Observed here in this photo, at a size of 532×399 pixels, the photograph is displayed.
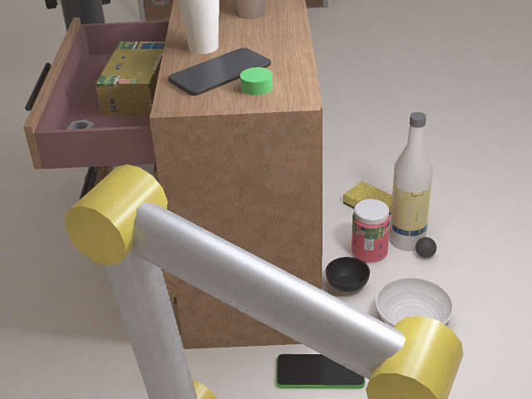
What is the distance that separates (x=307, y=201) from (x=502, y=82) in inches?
46.53

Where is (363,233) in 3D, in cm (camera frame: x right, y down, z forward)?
(19.4, 6.7, 152.9)

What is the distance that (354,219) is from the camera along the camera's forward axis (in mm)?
1538

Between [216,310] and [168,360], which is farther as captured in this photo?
[216,310]

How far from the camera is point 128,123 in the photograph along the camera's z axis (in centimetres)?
129.1

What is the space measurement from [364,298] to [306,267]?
0.805 ft

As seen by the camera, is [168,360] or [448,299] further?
[448,299]

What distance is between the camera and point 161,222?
88.1cm

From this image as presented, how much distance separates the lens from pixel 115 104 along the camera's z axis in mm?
1301

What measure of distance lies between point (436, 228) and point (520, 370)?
1.337ft

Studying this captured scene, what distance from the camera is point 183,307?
1342mm

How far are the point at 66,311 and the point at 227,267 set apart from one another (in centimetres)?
73.6

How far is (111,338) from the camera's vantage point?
143.2cm

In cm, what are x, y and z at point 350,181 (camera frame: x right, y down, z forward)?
(19.9, -4.2, 181.1)

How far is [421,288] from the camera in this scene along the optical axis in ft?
4.83

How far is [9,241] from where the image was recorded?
5.515 ft

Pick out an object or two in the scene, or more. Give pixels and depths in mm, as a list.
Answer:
- phone (217, 71): 1214 mm
- jar (370, 230): 1520 mm
